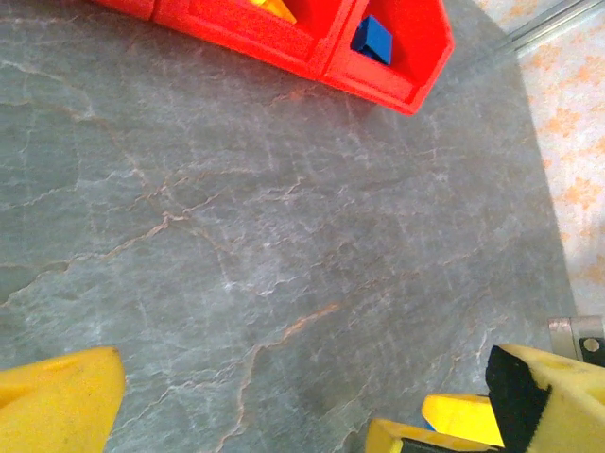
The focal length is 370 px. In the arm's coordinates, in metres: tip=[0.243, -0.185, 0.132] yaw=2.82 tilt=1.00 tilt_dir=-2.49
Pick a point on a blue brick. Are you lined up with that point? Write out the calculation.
Blue brick: at (371, 39)
Spot straight below the gripper: (144, 358)
Gap right in the image ≈ 0.150 m
Gap up in the image ≈ 0.260 m
Image right, in the arm's axes = (cos(yaw), sin(yaw)) = (cos(2.82), sin(2.82)) = (-0.949, 0.316)
Image up, in the arm's axes = (-sin(yaw), cos(yaw)) = (-0.316, -0.949)
Move = gap right * image right + gap up * image up = 0.150 * (-0.949, 0.316) + 0.260 * (-0.316, -0.949) = (-0.225, -0.199) m
Goal = tip + move = (0.243, -0.185) + (-0.225, -0.199) = (0.018, -0.384) m
Length of the move = sqrt((-0.225)^2 + (-0.199)^2) = 0.300 m
Lined up (within 0.02 m)? 0.300 >= 0.02, so no
